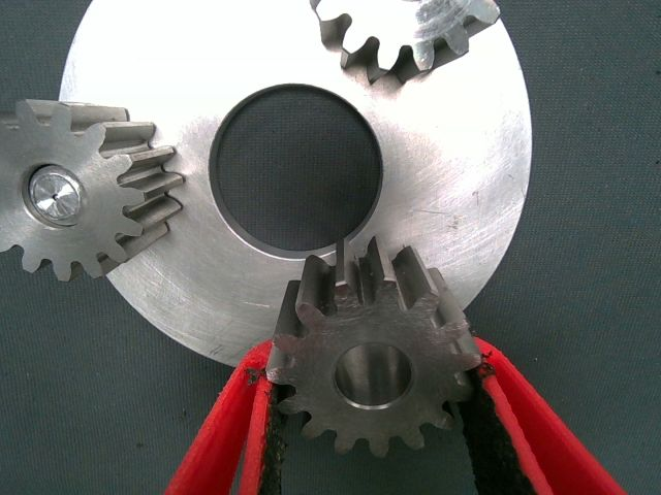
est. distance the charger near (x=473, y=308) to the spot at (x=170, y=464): Charger not found
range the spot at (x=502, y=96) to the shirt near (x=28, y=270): Shirt not found
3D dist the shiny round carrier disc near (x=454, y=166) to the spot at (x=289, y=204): 2.1 in
